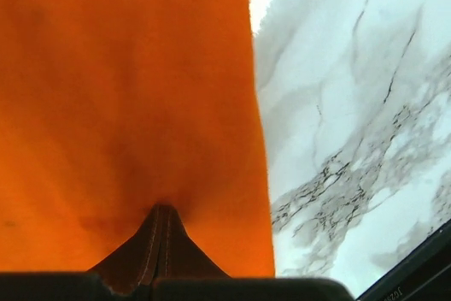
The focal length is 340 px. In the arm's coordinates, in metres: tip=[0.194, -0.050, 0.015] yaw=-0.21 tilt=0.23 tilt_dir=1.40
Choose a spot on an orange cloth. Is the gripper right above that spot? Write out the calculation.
Orange cloth: at (79, 95)
Going straight down, the gripper lands at: (165, 211)
Error right in the image ≈ -0.028 m
Error up in the image ≈ 0.056 m
Image right, in the arm's axes = (cos(yaw), sin(yaw)) = (cos(-0.21), sin(-0.21)) = (0.978, -0.208)
Image up, in the arm's axes = (-sin(yaw), cos(yaw)) = (0.208, 0.978)
Move = error right × image right + error up × image up = -0.028 × (0.978, -0.208) + 0.056 × (0.208, 0.978) = (-0.016, 0.061) m
Target = tip + move = (0.194, -0.050) + (-0.016, 0.061) = (0.178, 0.011) m
Length of the move = √((-0.016)² + 0.061²) = 0.063 m
Lined up (within 0.02 m)? 0.063 ≥ 0.02, so no
